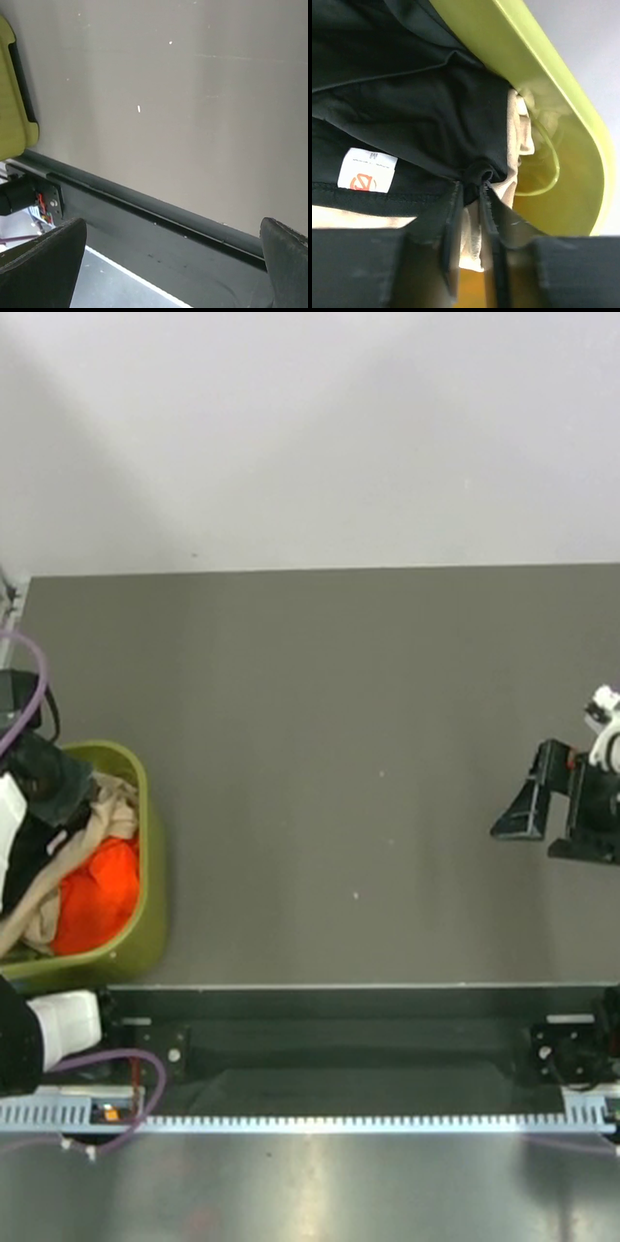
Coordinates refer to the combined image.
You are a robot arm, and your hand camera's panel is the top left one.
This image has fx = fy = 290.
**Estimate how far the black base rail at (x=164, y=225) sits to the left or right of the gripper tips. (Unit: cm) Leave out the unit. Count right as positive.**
-1.7

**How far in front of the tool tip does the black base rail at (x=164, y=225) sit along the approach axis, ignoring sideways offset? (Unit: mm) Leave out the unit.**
139

